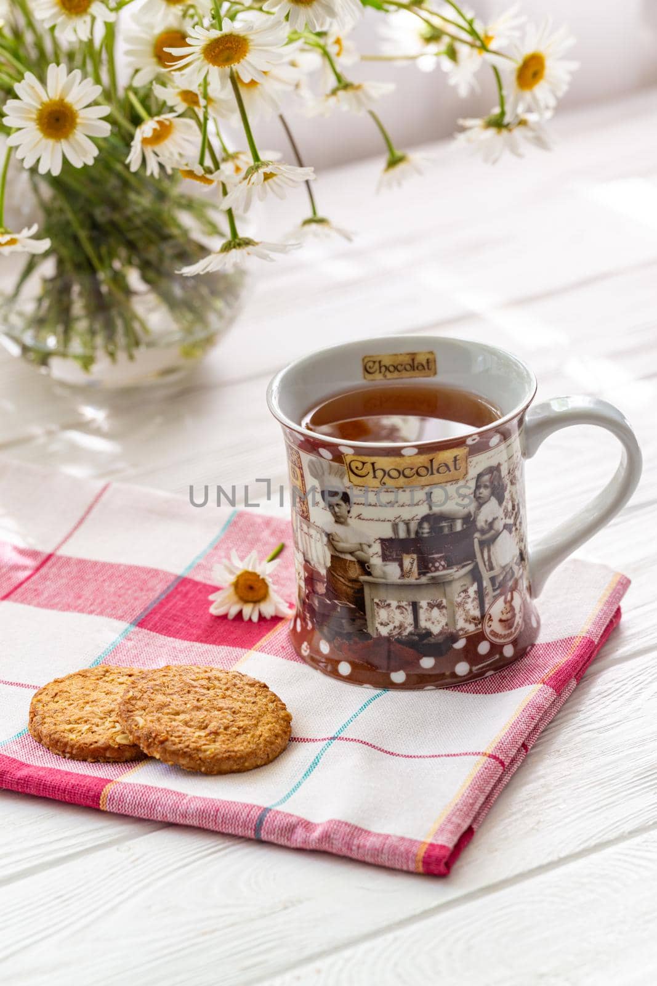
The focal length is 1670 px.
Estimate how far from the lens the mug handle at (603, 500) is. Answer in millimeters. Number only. 614
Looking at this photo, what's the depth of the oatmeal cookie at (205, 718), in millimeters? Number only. 580
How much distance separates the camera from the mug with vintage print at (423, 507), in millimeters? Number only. 574
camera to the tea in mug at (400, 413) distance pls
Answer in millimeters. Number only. 624
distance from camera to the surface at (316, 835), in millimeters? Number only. 543
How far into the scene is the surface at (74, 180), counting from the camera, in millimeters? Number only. 782
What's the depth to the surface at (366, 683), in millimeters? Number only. 609
